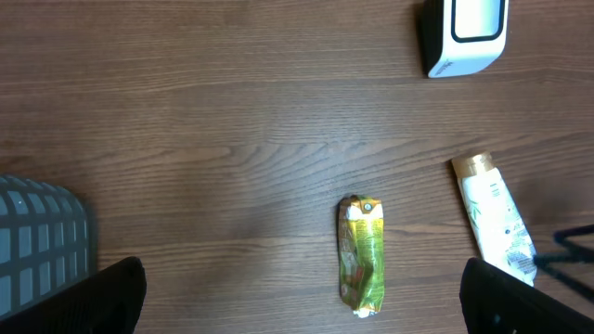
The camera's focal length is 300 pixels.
Which way to the green tea pouch near (359, 212) from the tool tip, left or right?
=> Right.
If I wanted my jaws lined up with the grey basket near (48, 237), how far would I slide sideways? I need it in centimeters.
=> Left 23.5 cm.
How far is the green tea pouch near (359, 212) in front of your fingers, counting only the direction they point? I need it in centimeters.
=> Roughly 23.3 cm.
How deep is the grey basket near (48, 237) relative to the fingertips, in the gripper's pointing direction? I need it in centimeters.
=> Roughly 15.2 cm.
